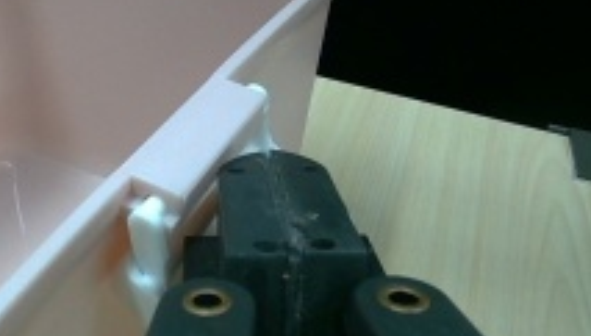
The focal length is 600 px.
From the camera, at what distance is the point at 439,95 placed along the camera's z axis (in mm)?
869

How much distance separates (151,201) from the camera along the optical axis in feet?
0.275

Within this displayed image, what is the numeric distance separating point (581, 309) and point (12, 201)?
244mm

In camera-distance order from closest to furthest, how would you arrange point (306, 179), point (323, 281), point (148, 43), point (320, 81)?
1. point (323, 281)
2. point (306, 179)
3. point (148, 43)
4. point (320, 81)

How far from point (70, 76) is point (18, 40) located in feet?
0.094

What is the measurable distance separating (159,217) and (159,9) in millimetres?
163

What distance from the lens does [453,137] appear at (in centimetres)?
34.3

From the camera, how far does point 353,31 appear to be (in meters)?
0.854

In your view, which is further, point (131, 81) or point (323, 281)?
point (131, 81)

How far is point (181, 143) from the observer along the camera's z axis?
0.092 m

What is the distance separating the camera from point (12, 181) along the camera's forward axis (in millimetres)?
266

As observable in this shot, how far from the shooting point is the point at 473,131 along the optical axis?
1.151 feet

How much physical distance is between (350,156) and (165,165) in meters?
0.235

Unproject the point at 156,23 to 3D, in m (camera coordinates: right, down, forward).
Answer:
(-0.054, -0.056, 0.230)

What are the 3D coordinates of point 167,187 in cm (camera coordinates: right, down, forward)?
(-1.8, 0.3, 8.4)

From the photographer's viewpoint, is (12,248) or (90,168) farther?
(90,168)

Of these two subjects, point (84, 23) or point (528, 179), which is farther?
point (528, 179)

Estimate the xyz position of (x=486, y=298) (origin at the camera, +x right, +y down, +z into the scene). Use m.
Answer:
(0.076, 0.053, 0.255)

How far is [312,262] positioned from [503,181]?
262mm

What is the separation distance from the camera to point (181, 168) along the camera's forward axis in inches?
3.46

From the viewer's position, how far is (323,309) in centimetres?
7.8

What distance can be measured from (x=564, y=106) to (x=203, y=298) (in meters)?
0.859

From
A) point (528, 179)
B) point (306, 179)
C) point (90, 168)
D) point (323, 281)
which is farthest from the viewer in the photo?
point (528, 179)
